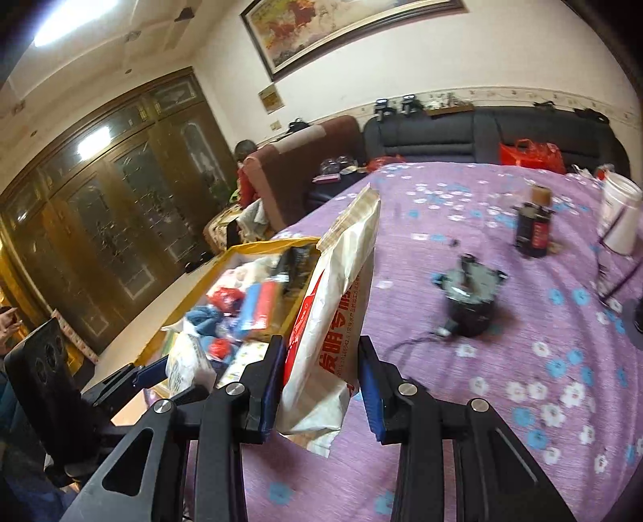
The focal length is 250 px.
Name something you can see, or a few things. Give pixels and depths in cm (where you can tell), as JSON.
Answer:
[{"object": "cable", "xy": [412, 342]}, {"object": "white cup", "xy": [624, 222]}, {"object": "dark bottle", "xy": [532, 231]}, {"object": "yellow box", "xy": [257, 247], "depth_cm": 47.5}, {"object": "red label", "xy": [299, 329], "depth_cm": 10.3}]

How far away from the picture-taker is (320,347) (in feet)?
0.302

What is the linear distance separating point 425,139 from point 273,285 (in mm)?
1449

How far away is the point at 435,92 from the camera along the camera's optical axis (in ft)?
3.836

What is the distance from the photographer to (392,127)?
1.369 meters

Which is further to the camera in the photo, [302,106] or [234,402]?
[302,106]

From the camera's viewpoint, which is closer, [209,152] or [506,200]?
[506,200]

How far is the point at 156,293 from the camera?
2727mm

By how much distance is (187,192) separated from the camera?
9.245 ft

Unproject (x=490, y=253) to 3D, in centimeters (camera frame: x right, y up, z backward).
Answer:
(24.5, 3.3, -28.6)

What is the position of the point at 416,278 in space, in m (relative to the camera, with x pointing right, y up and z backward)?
(0.132, -0.002, -0.312)

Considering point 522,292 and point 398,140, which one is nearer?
point 522,292

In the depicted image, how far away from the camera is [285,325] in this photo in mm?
275

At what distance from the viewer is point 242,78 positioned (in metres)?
2.060

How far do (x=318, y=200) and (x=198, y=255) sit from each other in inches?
89.06

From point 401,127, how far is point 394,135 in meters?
0.082

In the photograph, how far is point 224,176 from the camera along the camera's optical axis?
313.7 centimetres

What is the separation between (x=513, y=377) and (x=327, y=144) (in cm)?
175.5
